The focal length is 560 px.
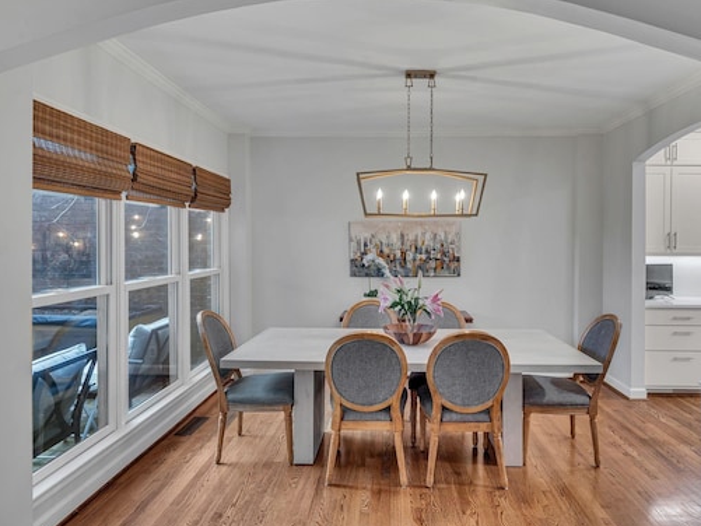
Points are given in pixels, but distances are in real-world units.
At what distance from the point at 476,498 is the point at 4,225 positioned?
2.59 meters

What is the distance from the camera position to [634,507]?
293cm

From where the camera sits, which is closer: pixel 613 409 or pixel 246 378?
pixel 246 378

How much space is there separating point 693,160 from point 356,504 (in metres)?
4.26

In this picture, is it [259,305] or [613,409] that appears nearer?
[613,409]

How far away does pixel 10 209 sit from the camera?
2.14m

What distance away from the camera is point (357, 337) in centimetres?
308

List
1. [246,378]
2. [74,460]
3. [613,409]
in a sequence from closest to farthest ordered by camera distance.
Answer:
[74,460] → [246,378] → [613,409]

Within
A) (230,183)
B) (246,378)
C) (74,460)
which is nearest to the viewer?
(74,460)

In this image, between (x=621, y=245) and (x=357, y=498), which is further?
(x=621, y=245)

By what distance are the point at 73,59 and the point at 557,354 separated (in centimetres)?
314

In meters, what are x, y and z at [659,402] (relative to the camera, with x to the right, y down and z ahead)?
(2.67, 1.20, 4.76)

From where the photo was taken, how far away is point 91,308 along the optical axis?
10.7ft

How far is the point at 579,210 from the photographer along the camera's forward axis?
5483 millimetres

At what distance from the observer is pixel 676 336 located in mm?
4858

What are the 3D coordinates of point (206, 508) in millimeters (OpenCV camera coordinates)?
(-746, 1276, 2994)

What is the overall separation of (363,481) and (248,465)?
76 cm

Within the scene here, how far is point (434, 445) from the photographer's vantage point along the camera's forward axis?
3158mm

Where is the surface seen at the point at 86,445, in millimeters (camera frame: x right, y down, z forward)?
(-1447, 1000, 3181)

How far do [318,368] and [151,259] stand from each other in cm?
159

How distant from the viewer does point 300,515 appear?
2.90 meters

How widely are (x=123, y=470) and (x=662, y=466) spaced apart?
3.31m

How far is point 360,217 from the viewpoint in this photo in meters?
5.71
